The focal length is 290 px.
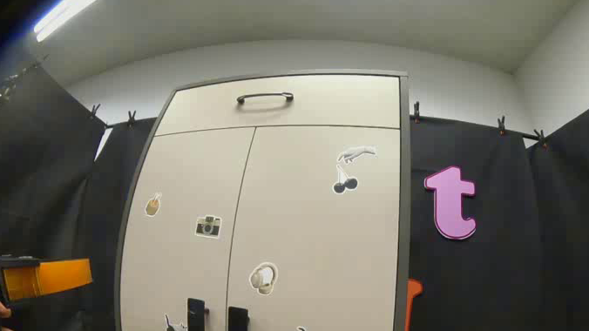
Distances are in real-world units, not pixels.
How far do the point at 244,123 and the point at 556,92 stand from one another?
2.027 m

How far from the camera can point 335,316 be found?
1.115 feet

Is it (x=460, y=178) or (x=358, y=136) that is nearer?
(x=358, y=136)

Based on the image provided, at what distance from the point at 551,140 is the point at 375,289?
110.6 cm

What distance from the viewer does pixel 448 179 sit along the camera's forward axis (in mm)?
930

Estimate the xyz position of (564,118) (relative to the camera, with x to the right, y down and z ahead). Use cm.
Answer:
(163.4, -50.1, 114.7)

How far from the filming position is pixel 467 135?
101.6cm

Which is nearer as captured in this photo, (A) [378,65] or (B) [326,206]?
(B) [326,206]

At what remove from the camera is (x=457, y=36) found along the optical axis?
177.3 cm

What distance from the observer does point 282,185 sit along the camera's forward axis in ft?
1.550

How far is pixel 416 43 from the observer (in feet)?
6.518

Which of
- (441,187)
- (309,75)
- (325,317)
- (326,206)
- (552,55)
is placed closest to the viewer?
(325,317)

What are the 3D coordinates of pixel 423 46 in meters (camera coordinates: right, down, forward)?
(0.976, -1.209, 1.992)

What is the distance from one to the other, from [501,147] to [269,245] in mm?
1076

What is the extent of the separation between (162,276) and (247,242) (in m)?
0.179

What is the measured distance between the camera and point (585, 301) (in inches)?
15.27

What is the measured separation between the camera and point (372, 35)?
2.035 meters

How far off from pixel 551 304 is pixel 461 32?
7.216ft

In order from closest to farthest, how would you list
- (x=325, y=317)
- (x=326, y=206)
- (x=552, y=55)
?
(x=325, y=317) < (x=326, y=206) < (x=552, y=55)

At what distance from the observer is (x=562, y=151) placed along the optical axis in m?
0.722

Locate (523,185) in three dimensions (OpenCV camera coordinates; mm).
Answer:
(890, 34, 834)

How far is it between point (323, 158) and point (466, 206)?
2.279ft

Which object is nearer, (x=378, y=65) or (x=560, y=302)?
(x=560, y=302)
